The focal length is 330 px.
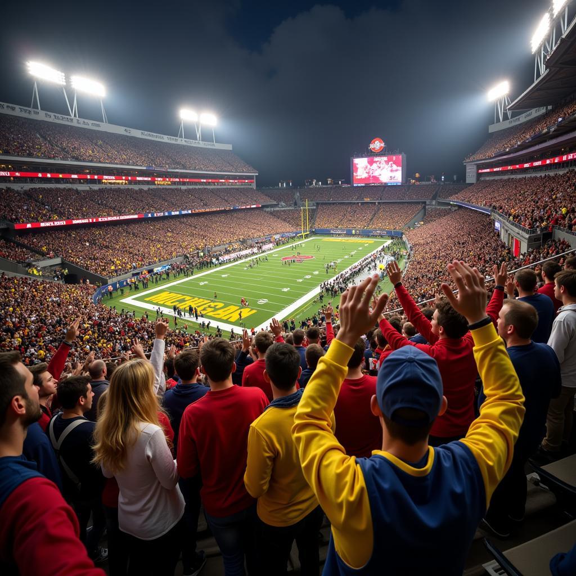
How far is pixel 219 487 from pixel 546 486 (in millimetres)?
3117

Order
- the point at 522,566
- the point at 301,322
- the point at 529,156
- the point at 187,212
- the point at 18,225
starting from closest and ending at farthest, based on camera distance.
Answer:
the point at 522,566, the point at 301,322, the point at 18,225, the point at 529,156, the point at 187,212

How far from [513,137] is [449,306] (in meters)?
56.8

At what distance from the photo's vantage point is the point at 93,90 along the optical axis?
51.2 meters

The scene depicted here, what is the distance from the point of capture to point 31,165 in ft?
127

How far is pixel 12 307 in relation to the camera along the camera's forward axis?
60.5ft

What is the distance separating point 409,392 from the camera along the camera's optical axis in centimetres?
132

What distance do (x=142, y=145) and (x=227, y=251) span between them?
30596 mm

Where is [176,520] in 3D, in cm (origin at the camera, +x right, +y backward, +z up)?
(-90, -268, -186)

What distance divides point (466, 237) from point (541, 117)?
20.7m

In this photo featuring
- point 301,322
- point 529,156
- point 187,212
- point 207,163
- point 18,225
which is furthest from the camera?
point 207,163

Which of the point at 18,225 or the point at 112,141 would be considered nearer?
the point at 18,225

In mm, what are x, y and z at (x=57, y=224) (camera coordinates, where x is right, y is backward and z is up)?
(-24588, -35594, 6815)

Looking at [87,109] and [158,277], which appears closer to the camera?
[158,277]

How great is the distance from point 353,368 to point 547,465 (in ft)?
7.34

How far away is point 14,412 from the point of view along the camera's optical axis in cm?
171

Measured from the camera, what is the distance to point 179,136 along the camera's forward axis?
241 feet

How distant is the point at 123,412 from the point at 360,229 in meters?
65.2

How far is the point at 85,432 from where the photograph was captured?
2.88 m

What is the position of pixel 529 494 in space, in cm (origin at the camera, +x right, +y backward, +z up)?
(231, -319, -197)

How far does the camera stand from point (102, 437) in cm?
240

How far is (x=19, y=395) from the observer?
1.75 meters

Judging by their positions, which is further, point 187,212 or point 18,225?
point 187,212
